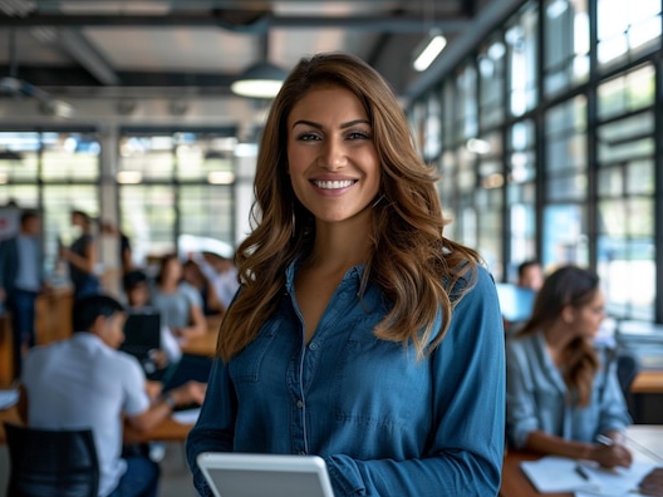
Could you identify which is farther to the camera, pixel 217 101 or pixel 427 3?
pixel 217 101

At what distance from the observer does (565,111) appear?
6769mm

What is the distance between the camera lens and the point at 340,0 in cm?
746

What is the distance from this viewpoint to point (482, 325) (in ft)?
3.98

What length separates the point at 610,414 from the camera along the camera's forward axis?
297 centimetres

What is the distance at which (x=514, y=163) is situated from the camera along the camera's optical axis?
822cm

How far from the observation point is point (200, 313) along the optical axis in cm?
645

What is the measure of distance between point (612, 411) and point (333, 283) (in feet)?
6.47

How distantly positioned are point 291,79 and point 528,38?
6795mm

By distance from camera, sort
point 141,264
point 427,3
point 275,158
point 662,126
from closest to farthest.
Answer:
point 275,158, point 662,126, point 427,3, point 141,264

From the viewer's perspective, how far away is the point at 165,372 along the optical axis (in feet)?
15.7

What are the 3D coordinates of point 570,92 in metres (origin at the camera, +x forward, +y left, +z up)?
(6.42, -1.91, 1.25)

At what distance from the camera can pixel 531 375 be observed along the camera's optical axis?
298cm

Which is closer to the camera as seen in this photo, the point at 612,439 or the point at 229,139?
the point at 612,439

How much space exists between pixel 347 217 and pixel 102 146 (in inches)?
598

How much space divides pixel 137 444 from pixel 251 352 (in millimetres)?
3005

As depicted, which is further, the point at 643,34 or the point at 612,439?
the point at 643,34

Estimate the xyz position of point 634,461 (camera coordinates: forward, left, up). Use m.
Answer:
(2.72, -1.02, -0.72)

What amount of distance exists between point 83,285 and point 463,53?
17.4 ft

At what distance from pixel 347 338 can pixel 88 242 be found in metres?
8.53

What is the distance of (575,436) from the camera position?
9.83 feet

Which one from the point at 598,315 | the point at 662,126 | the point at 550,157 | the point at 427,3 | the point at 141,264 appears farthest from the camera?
the point at 141,264

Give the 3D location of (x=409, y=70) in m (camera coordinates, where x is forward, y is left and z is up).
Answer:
(11.34, -1.10, 2.50)
